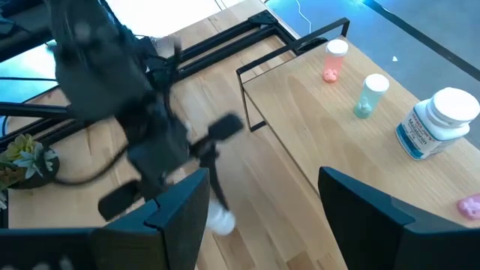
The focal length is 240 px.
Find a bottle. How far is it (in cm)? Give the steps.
Position in the image: (433, 126)
Opposite edges: (424, 100), (452, 143)
Span in the image = sqrt((452 - 424)^2 + (143 - 100)^2) = 51 px
Real span: about 5.3 cm
Distance from the camera = focal length * real span / span in the image = 240 * 5.3 / 51 = 24.9 cm
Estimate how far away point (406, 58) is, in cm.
166.1
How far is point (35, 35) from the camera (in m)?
0.701
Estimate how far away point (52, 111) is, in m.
0.506
